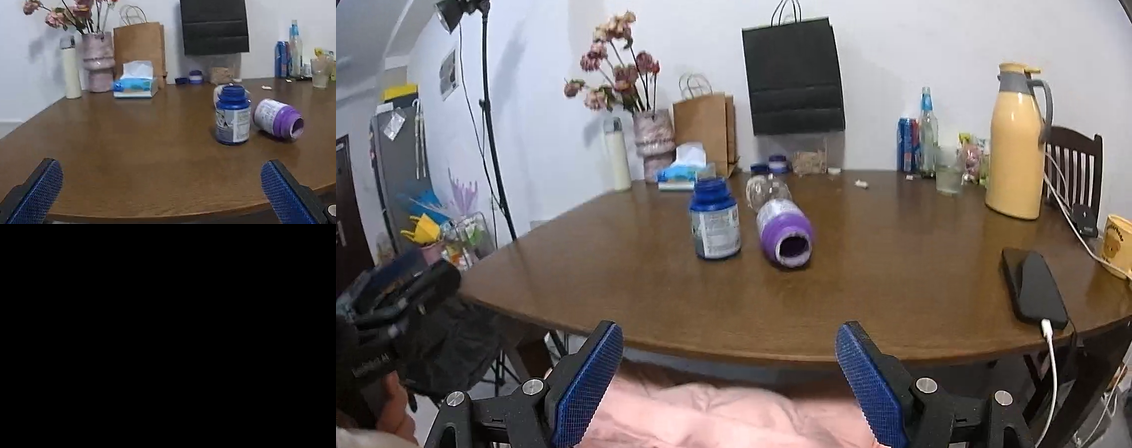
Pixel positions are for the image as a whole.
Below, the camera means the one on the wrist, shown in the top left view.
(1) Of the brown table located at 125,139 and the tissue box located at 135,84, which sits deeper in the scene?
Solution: the tissue box
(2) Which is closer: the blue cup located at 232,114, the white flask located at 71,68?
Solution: the blue cup
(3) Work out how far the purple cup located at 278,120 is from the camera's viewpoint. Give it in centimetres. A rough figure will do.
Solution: about 37 centimetres
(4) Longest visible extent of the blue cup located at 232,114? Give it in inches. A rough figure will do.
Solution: about 4 inches
